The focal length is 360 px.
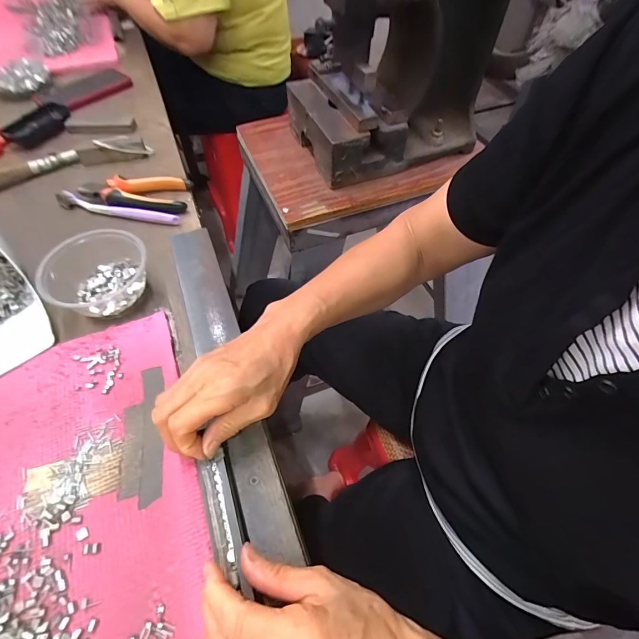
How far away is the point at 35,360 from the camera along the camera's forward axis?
35.9 centimetres

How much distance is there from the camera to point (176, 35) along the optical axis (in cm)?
83.8

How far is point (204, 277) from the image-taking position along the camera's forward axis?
0.43 meters

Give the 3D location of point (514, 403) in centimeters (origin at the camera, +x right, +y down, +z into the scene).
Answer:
(14.2, 6.1, 26.0)

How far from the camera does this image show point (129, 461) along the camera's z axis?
307mm

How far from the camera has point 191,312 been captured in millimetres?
399

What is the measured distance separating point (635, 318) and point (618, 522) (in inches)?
4.63

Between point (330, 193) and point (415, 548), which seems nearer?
point (415, 548)

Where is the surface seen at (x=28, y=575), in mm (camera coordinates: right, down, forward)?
(-213, 187, 260)

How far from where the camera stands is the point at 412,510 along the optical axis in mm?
428

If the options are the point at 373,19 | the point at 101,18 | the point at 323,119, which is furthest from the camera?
the point at 101,18

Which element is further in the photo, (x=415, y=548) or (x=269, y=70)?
(x=269, y=70)

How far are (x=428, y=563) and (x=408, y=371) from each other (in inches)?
10.23

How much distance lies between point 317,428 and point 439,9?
0.92 metres

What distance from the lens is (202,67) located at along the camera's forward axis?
38.35 inches

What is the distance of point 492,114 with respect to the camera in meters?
1.80

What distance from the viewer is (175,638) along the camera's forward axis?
0.24 meters

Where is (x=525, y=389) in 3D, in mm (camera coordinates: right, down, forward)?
(143, 48, 247)

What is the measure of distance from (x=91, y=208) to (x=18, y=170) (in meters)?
0.15

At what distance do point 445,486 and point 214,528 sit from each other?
0.23 metres

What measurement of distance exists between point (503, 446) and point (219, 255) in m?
1.31

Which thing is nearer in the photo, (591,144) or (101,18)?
(591,144)

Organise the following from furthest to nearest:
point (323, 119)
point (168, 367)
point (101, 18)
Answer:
1. point (101, 18)
2. point (323, 119)
3. point (168, 367)
